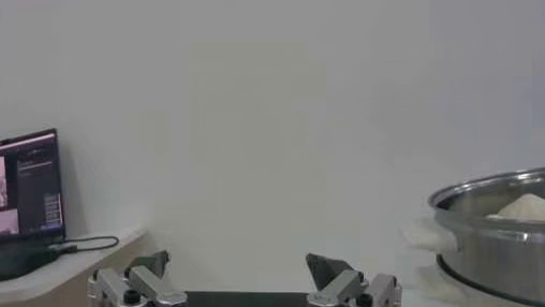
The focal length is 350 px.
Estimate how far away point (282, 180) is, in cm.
73.2
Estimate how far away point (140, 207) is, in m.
0.814
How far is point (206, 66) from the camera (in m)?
0.760
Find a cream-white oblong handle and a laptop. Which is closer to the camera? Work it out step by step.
Cream-white oblong handle: pixel (427, 236), depth ~ 38.3 cm
Laptop: pixel (0, 178), depth ~ 87.3 cm
Depths: 38.3 < 87.3
Closer: cream-white oblong handle
